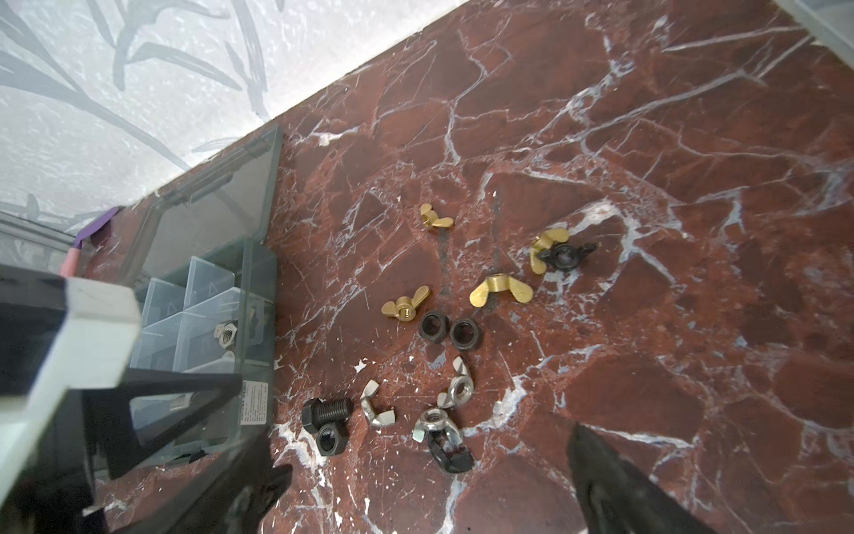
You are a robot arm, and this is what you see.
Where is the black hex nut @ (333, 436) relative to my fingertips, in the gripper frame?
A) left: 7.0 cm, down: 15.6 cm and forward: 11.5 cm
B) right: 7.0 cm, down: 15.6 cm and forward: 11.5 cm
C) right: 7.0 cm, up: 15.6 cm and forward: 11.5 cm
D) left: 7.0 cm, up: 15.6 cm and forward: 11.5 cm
A
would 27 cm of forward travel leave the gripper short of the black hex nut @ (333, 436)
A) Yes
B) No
B
